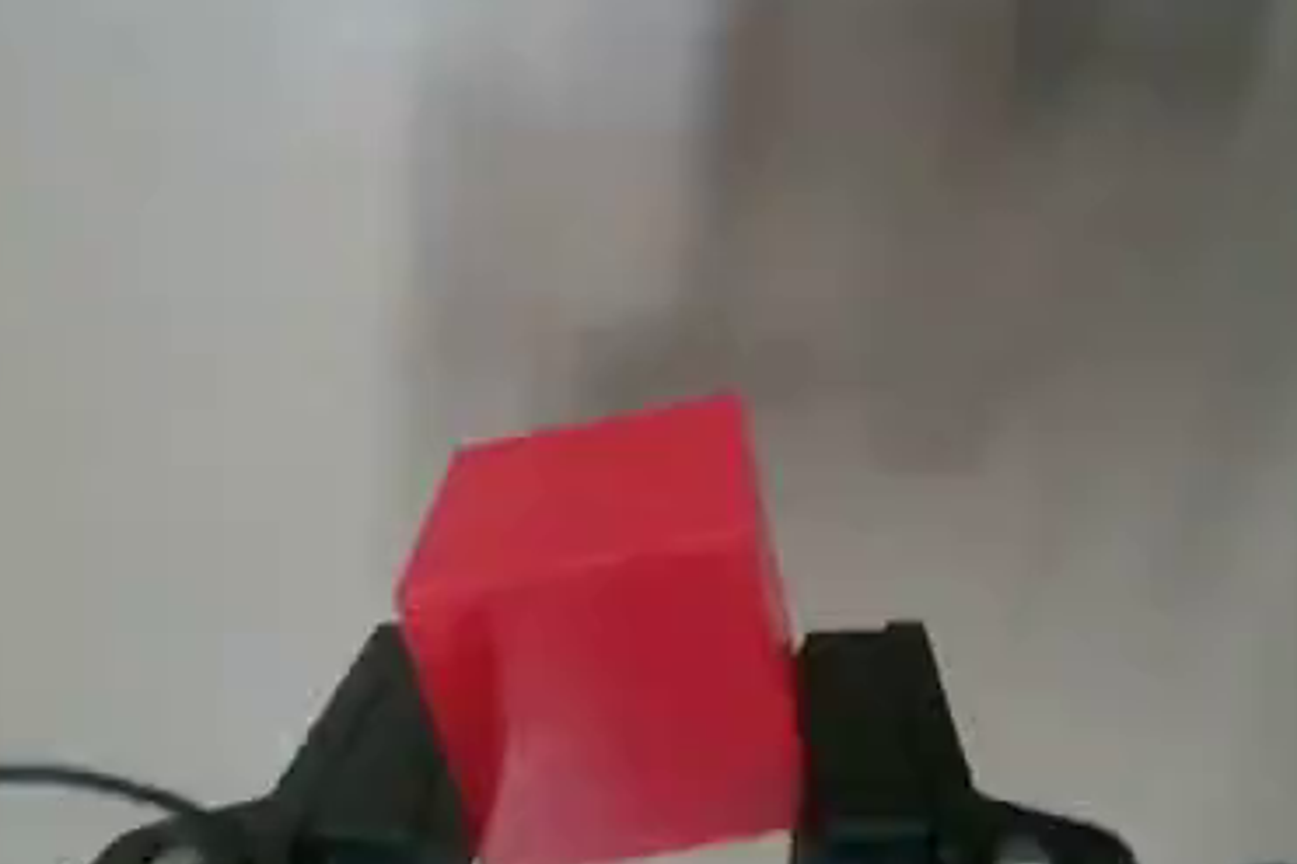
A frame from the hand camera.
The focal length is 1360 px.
Q: Find the true width of the red magnetic block at (592, 589).
A: roughly 33 millimetres
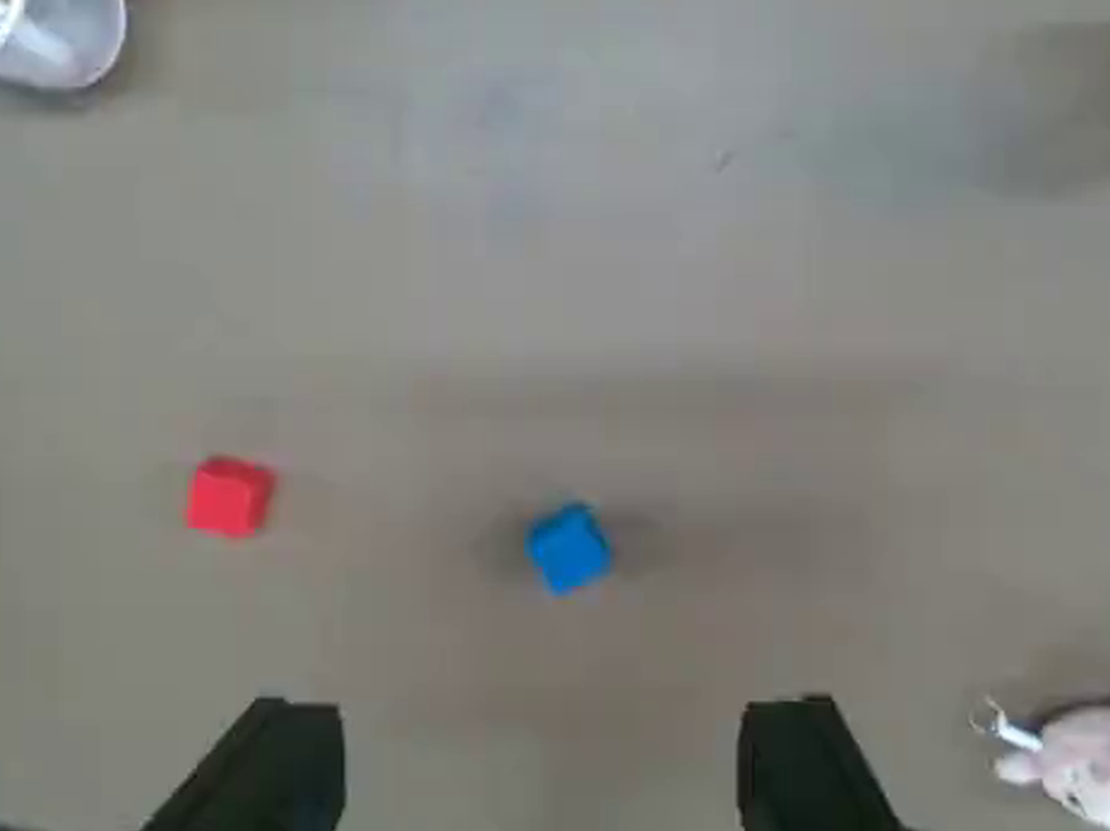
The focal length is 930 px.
Q: Find the true width of the blue block at (565, 543).
A: roughly 43 millimetres
